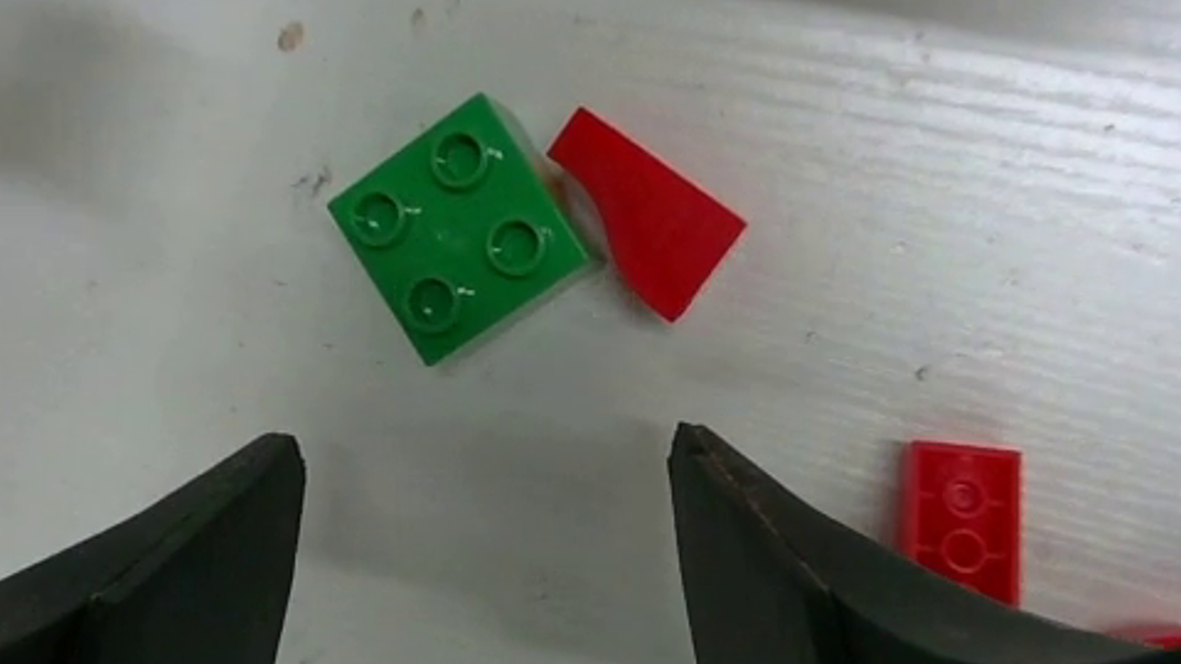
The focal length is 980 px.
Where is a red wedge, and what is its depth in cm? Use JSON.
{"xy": [650, 212], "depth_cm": 15.0}
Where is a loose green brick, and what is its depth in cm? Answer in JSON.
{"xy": [458, 227], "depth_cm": 15.1}
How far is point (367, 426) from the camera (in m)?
0.178
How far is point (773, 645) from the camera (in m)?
0.093
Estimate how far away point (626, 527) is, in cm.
16.8
